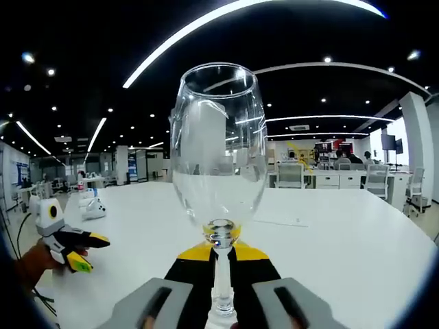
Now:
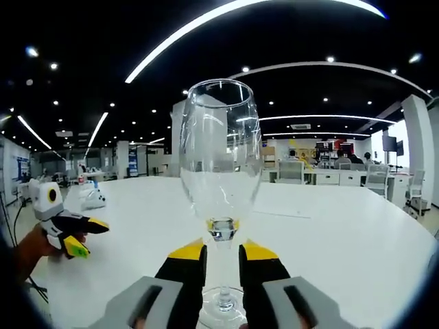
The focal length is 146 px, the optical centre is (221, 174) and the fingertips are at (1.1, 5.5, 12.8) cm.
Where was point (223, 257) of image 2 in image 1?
[222, 265]
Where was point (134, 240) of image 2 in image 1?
[134, 252]
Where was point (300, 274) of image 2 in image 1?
[292, 276]
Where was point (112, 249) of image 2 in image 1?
[113, 261]
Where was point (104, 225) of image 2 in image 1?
[105, 240]
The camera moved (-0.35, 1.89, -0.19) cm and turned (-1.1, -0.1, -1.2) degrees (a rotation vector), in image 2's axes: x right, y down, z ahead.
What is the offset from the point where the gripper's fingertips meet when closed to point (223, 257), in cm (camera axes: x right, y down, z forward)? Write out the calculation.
In image 1: (222, 265)
Lens distortion: too large to triangulate
Estimated depth ~ 22.6 cm
Right of the camera ~ 0.3 cm
Down from the camera ~ 14.5 cm
Offset = (right, down, depth) - fingertips = (0.3, 14.5, 22.6) - (1.1, 5.5, 12.8) = (-0.8, 9.0, 9.8) cm
Between the fingers? no
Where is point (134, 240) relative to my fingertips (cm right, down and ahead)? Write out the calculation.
In image 1: (134, 252)
Lens distortion: too large to triangulate
Estimated depth ~ 25.8 cm
Right of the camera ~ -19.4 cm
Down from the camera ~ 14.6 cm
Offset = (right, down, depth) - fingertips = (-19.4, 14.6, 25.8) - (1.1, 5.5, 12.8) = (-20.5, 9.1, 13.0) cm
Between the fingers? no
